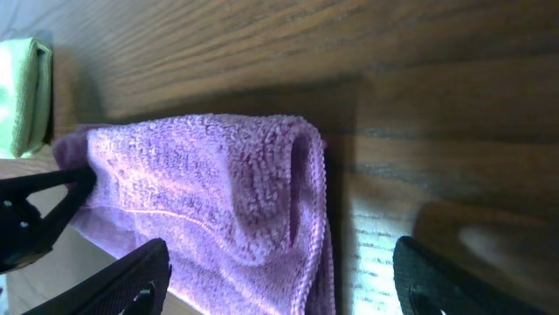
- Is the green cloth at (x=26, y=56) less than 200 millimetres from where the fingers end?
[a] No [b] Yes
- a
